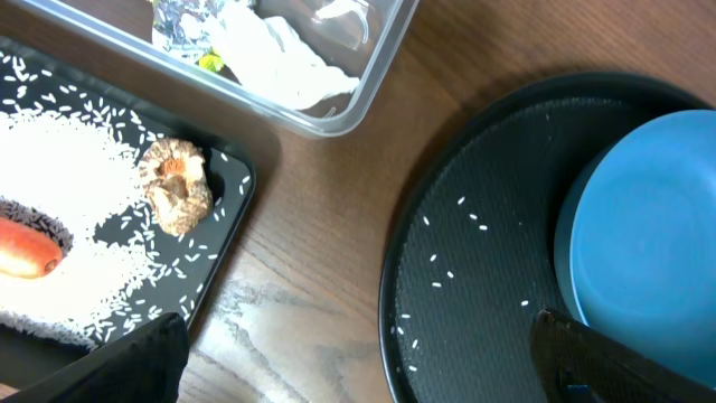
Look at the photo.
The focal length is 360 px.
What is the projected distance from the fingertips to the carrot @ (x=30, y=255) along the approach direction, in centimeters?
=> 12.0
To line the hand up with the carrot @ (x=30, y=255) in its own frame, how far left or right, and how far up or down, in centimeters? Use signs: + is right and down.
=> [-21.1, 6.0]
